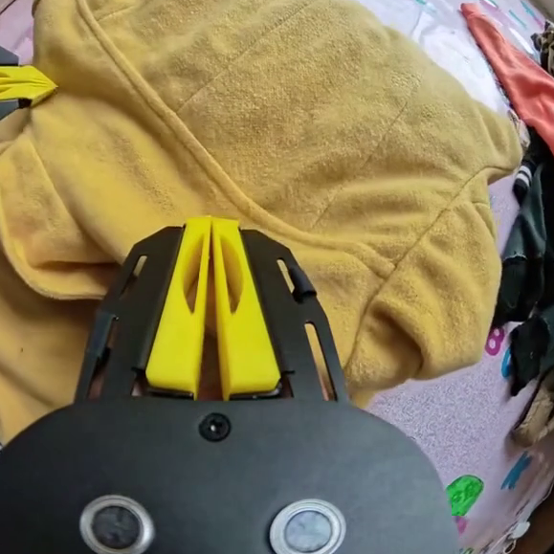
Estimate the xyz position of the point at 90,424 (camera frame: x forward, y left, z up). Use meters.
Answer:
(0.044, 0.036, -0.034)

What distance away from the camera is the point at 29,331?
186mm

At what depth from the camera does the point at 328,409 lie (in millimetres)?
59

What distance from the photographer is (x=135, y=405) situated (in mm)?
50

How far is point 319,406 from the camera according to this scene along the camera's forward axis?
59 millimetres

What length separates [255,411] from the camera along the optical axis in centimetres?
5.5

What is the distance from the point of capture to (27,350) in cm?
18.5

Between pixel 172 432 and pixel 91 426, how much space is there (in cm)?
1.7

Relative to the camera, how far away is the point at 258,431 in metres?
0.053

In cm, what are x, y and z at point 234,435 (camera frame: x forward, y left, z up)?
(5.1, 0.7, -3.3)

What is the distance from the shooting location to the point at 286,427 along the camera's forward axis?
0.054 metres

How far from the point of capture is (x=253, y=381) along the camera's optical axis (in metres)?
0.067

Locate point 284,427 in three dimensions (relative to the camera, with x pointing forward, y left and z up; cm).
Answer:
(5.4, -0.3, -3.2)
